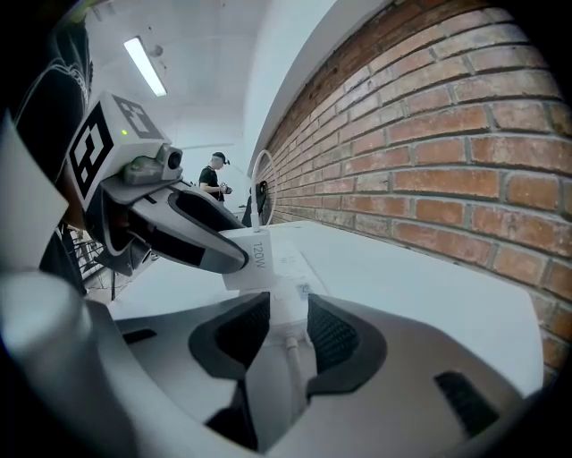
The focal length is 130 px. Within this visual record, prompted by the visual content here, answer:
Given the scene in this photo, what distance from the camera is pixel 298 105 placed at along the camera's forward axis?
60.9 cm

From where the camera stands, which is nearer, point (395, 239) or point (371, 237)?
point (395, 239)

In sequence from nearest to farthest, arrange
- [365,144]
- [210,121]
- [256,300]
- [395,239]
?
[256,300] < [395,239] < [365,144] < [210,121]

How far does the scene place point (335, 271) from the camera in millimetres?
221

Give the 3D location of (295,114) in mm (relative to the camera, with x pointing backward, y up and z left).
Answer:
(-664, 685, -54)

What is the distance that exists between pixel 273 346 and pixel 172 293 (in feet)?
0.598

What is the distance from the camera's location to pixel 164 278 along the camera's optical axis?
0.683 feet

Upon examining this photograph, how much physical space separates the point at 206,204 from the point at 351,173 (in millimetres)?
425

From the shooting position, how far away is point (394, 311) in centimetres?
11.6

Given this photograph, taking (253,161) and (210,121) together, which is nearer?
(253,161)

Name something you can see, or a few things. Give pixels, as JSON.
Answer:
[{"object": "standing person", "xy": [214, 179]}, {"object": "long ceiling strip light", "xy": [146, 64]}]

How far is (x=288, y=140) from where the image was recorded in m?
0.825

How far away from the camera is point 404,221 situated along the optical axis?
0.258 meters

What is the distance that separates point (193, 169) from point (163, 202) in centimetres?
311.8

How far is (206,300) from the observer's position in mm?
164

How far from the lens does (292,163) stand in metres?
0.816

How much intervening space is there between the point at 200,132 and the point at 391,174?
344.4cm

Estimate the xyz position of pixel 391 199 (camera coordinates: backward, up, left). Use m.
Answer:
(-0.284, 0.071, -0.262)
